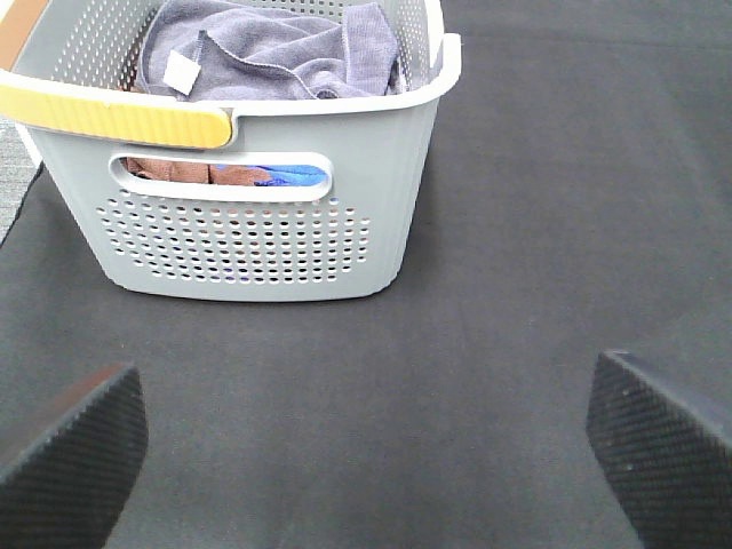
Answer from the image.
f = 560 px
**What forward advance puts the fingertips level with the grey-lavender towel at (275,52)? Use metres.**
roughly 0.420 metres

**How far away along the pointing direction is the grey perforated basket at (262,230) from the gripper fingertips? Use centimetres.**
roughly 23.0 centimetres

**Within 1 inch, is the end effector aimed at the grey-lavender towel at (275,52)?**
nope

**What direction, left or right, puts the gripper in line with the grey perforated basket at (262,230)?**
left

